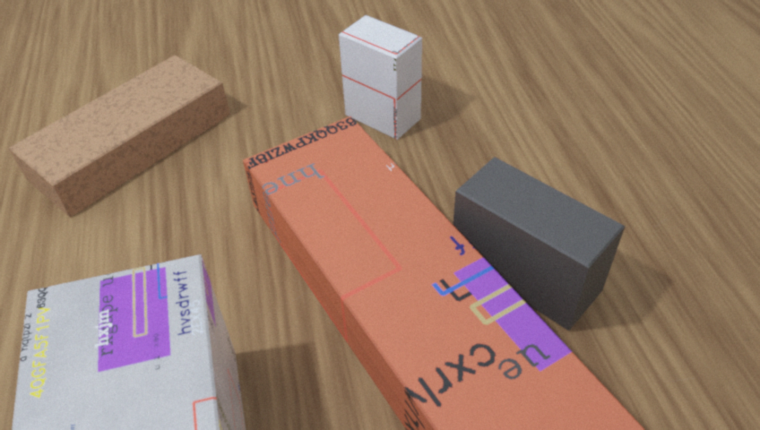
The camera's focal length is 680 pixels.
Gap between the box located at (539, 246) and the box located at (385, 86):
7.3 cm
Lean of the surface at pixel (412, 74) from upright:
0°
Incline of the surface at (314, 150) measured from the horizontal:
0°
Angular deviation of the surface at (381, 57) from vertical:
1°
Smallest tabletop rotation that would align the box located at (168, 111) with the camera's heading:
43°
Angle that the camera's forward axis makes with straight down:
43°
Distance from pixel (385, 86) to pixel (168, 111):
11.3 cm
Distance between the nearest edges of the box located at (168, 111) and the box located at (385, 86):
6.5 cm
